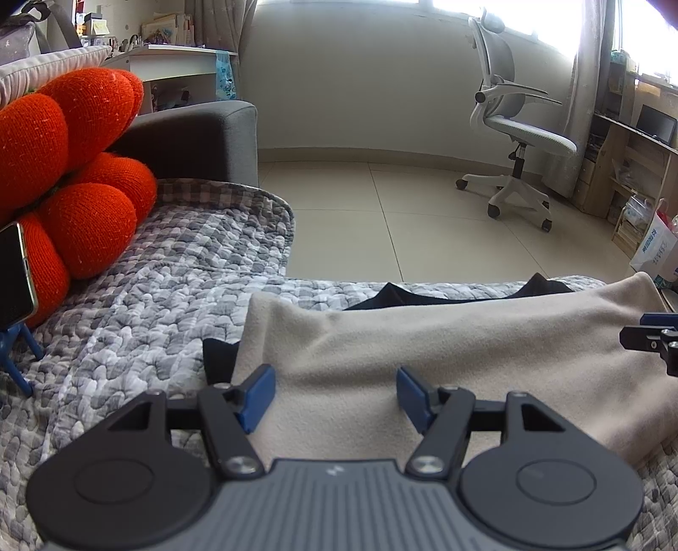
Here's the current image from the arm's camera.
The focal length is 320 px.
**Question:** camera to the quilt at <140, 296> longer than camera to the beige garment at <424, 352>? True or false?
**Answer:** True.

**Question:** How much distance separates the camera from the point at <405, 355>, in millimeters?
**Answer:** It's 173 mm away.

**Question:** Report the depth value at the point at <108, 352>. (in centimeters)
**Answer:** 19.5 cm or so.

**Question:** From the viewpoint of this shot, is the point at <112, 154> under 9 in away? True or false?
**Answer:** False.

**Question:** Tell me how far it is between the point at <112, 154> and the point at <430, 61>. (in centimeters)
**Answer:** I get 182.6 cm.

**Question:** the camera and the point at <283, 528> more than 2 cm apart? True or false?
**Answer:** True.

